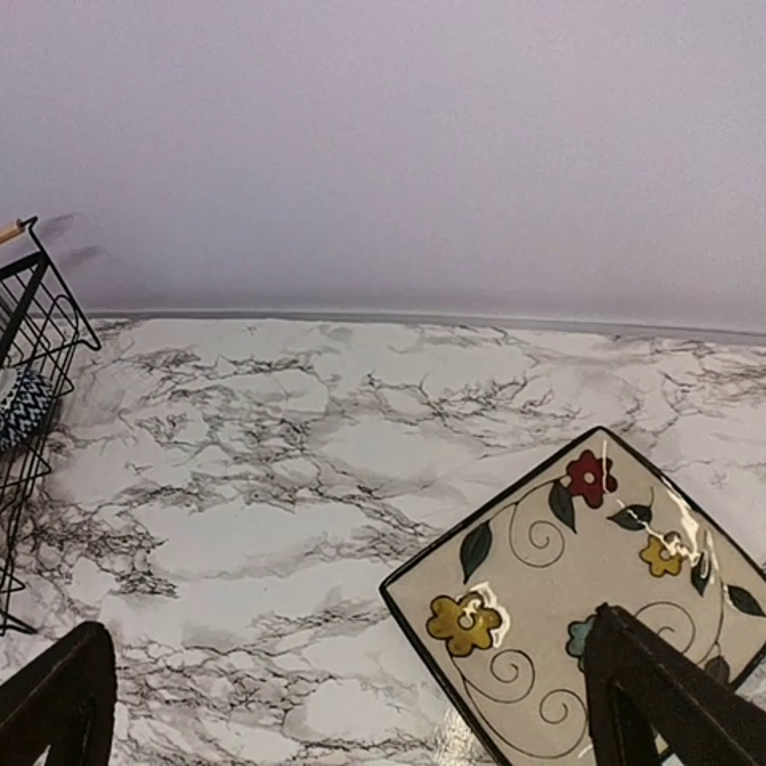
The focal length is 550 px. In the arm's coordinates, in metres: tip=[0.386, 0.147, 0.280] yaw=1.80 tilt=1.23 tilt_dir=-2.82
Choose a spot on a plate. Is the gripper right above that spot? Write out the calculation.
Plate: pixel (493, 605)
Spot straight below the gripper: (450, 755)
Error right in the image ≈ 0.038 m
Error up in the image ≈ 0.096 m
Image right, in the arm's axes = (cos(yaw), sin(yaw)) = (cos(1.80), sin(1.80)) = (-0.227, 0.974)
Image up, in the arm's axes = (-sin(yaw), cos(yaw)) = (-0.974, -0.227)
Move = error right * image right + error up * image up = 0.038 * (-0.227, 0.974) + 0.096 * (-0.974, -0.227) = (-0.102, 0.015) m
Goal = tip + move = (0.386, 0.147) + (-0.102, 0.015) = (0.284, 0.162) m
Length of the move = sqrt((-0.102)^2 + 0.015^2) = 0.103 m
Lined up (within 0.02 m)? 0.103 >= 0.02, so no
